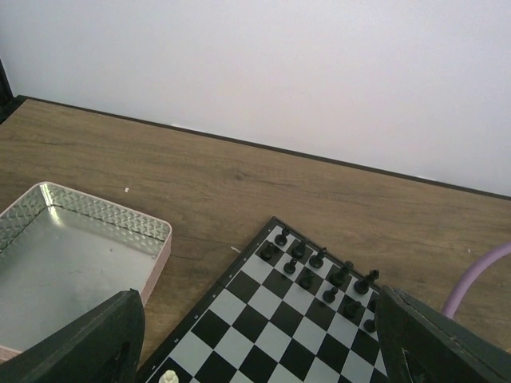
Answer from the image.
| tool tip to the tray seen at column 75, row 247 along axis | 242 mm |
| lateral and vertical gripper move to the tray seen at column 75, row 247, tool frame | left: 223 mm, then down: 145 mm |
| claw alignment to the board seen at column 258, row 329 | left: 1 mm, then down: 213 mm |
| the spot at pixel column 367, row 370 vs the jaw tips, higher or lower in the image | lower |
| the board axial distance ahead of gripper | 182 mm |
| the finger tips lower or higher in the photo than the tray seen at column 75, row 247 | lower |
